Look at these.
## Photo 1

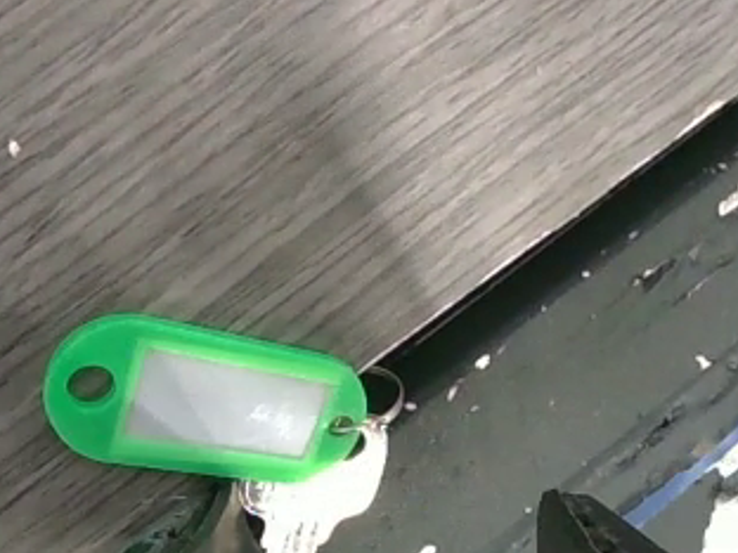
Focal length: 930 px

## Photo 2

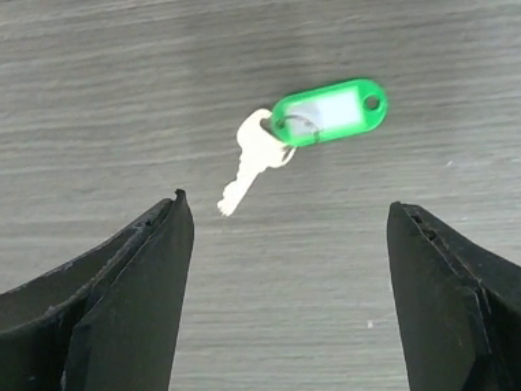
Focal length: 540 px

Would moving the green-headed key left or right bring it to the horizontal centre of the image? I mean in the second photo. left
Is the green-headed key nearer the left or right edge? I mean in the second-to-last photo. left
